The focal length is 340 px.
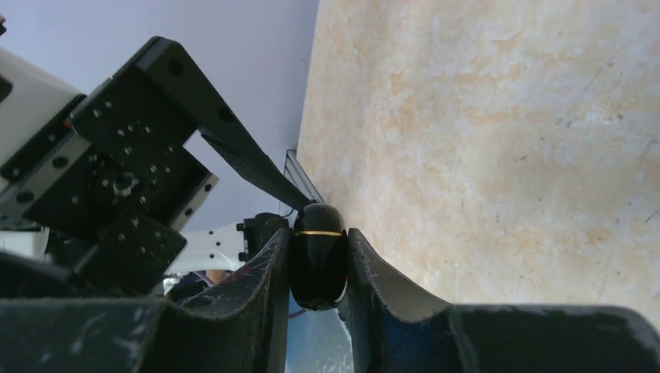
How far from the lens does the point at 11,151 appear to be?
0.466 ft

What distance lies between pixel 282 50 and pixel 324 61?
144mm

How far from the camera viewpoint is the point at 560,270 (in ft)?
0.740

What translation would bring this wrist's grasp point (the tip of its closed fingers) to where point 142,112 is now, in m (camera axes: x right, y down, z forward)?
(-0.089, -0.058, 0.017)

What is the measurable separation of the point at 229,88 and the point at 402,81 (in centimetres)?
43.9

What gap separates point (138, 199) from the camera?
195mm

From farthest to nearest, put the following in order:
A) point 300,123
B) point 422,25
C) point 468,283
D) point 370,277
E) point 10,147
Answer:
1. point 300,123
2. point 422,25
3. point 468,283
4. point 10,147
5. point 370,277

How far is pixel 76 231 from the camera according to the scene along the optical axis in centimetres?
17.4

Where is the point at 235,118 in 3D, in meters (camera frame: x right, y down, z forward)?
(-0.050, -0.037, 0.178)

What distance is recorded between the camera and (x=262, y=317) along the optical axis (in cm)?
7.3

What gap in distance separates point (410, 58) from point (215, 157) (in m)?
0.529

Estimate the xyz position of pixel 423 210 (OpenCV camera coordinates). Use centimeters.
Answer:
(9.9, 2.3, 35.8)

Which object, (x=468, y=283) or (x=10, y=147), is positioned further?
(x=468, y=283)

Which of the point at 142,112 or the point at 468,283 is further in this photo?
the point at 468,283

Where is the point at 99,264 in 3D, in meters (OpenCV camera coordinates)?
(-0.122, 0.040, 0.176)

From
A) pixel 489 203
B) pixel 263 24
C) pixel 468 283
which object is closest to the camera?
pixel 489 203

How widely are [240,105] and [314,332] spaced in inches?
19.38

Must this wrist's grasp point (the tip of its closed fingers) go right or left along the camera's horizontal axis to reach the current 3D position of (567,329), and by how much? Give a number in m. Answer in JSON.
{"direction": "right", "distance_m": 0.027}

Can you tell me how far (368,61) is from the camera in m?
0.460

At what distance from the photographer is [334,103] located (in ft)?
1.865

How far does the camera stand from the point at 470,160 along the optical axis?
0.298m

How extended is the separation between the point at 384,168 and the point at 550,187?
21.5 centimetres

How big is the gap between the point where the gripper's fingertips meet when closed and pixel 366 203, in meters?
0.327

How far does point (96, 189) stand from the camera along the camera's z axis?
0.570 ft

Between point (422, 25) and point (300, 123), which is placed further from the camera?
point (300, 123)

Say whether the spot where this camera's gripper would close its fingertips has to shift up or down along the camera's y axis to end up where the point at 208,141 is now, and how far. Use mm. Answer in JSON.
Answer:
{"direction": "up", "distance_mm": 47}

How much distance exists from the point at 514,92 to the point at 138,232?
27.7 cm
